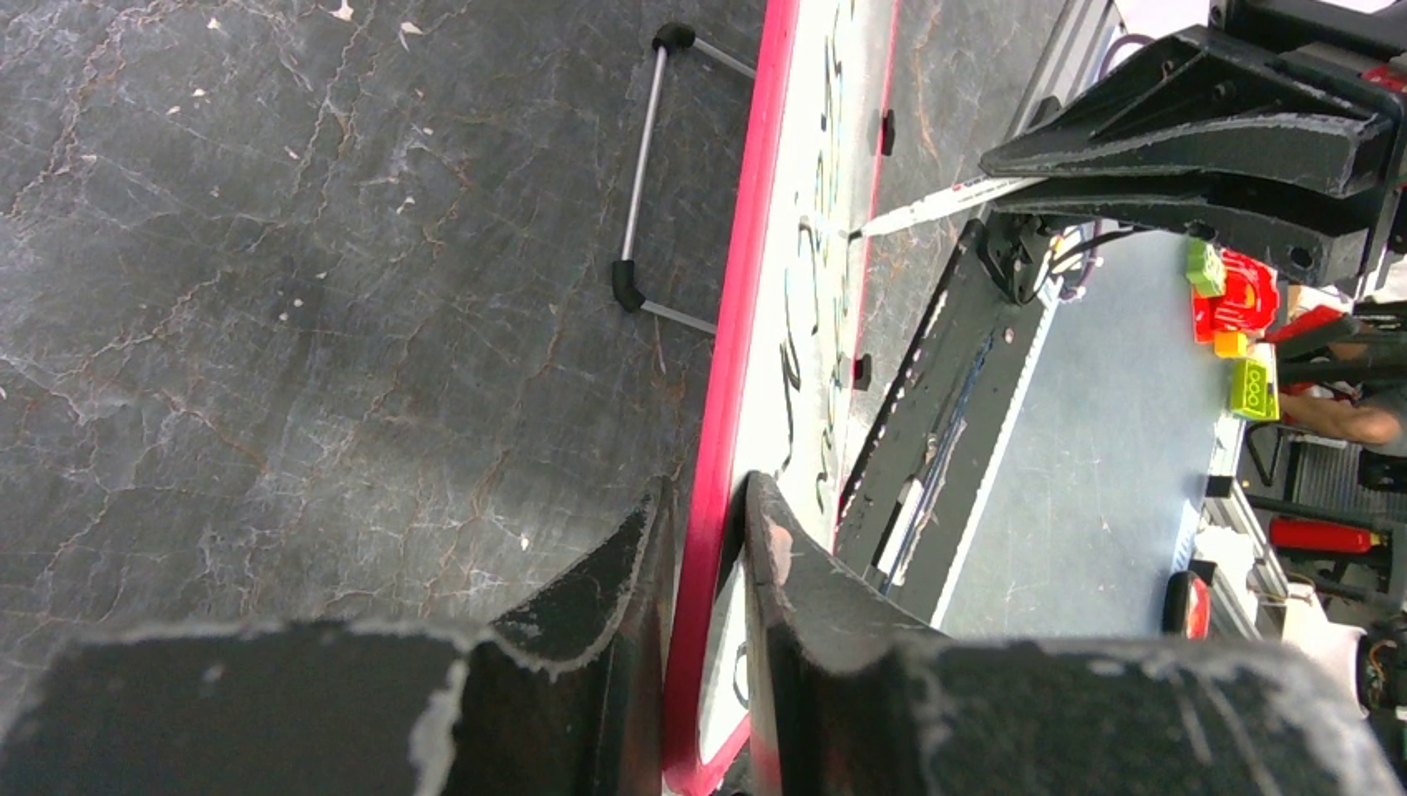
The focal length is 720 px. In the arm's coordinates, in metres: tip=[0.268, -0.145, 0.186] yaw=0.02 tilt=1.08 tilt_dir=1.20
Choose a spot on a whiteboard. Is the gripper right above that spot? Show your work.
Whiteboard: at (734, 383)
Spot straight below the gripper: (452, 472)
Gap right in the picture: about -0.012 m, after correcting for the viewing angle (in raw pixels, the point is right of the landing spot)
Gap up in the picture: about 0.019 m
Picture right, in the arm's axes = (cos(yaw), sin(yaw)) = (cos(0.02), sin(0.02)) = (1.000, 0.020)
Picture up, in the arm's axes = (-sin(yaw), cos(yaw)) = (-0.020, 1.000)
Move = gap right * picture right + gap up * picture up = -0.012 * (1.000, 0.020) + 0.019 * (-0.020, 1.000) = (-0.012, 0.019) m
Goal = tip + move = (0.268, -0.145) + (-0.012, 0.019) = (0.256, -0.126) m
Distance to move = sqrt((-0.012)^2 + 0.019^2) = 0.022 m
Lined up (within 0.02 m)? 0.022 >= 0.02, so no
